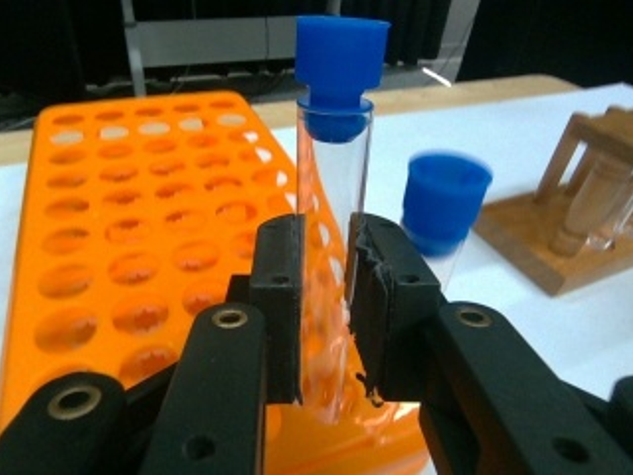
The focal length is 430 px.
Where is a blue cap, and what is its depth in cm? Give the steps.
Location: (450, 179)
Edges: (405, 190), (475, 217)
Span in the image = √((475 - 405)² + (217 - 190)²) = 75 px
Actual span ≈ 1.5 cm
Distance from the camera = focal length × actual span / span in the image = 430 × 1.5 / 75 = 8.6 cm
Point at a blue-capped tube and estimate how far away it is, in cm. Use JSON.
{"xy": [341, 44], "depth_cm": 6.2}
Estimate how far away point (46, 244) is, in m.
0.163
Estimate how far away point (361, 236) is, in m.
0.087
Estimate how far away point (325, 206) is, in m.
0.074
